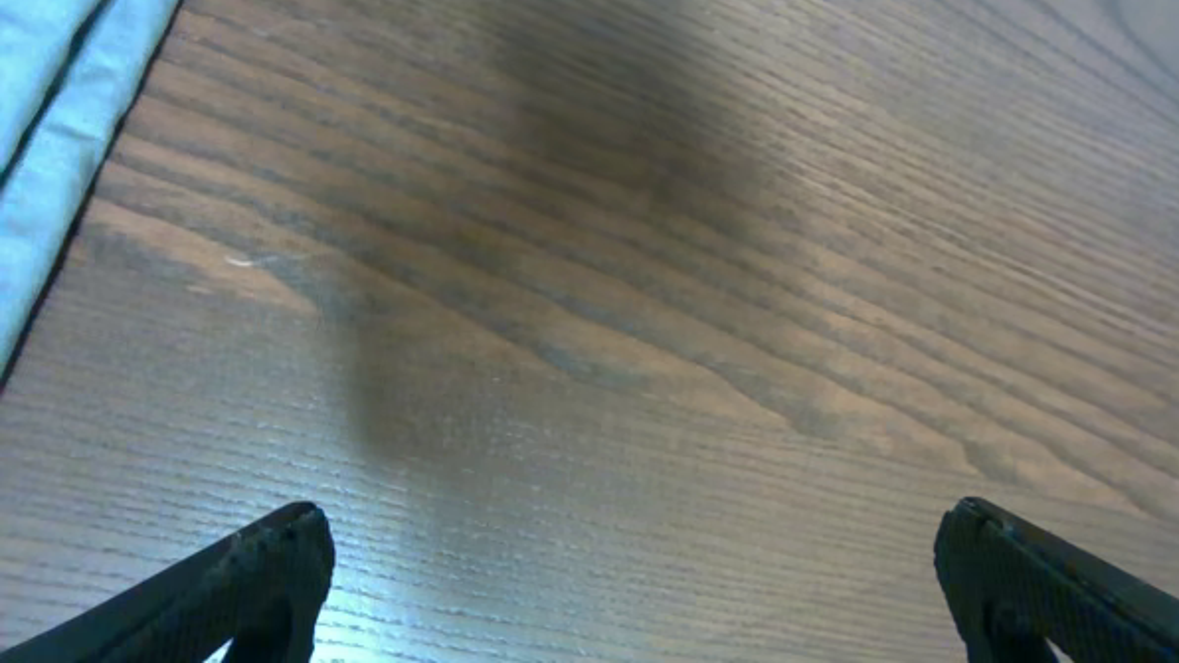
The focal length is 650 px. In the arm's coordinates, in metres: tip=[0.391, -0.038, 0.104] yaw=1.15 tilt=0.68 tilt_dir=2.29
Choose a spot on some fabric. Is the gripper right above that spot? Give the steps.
Fabric: pixel (90, 0)
Where the gripper would land: (517, 467)
Error right in the image ≈ -0.122 m
Error up in the image ≈ 0.125 m
Image right, in the arm's axes = (cos(yaw), sin(yaw)) = (cos(1.15), sin(1.15)) = (0.408, 0.913)
Image up, in the arm's axes = (-sin(yaw), cos(yaw)) = (-0.913, 0.408)
Move = error right * image right + error up * image up = -0.122 * (0.408, 0.913) + 0.125 * (-0.913, 0.408) = (-0.164, -0.060) m
Target = tip + move = (0.391, -0.038) + (-0.164, -0.060) = (0.227, -0.098) m
Distance to move = sqrt((-0.164)^2 + (-0.060)^2) = 0.175 m
Lined up (within 0.02 m)? 0.175 >= 0.02, so no
